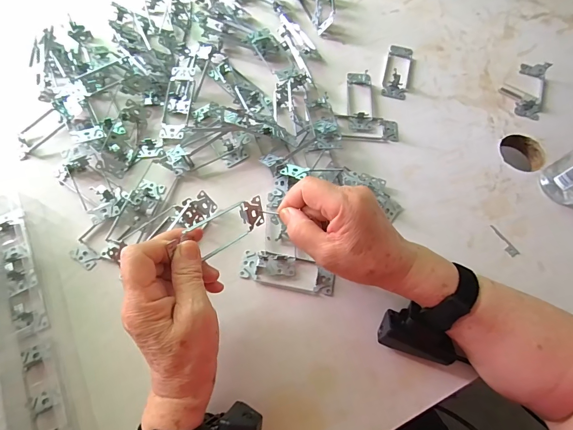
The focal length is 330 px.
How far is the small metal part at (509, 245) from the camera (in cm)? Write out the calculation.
Edge pixels: (489, 225), (517, 255)
Real size ~ 4.9 cm
Apparent size = sqrt((517 - 489)**2 + (255 - 225)**2) = 41 px
Depth = focal length * real size / apparent size = 330 * 4.9 / 41 = 39.4 cm
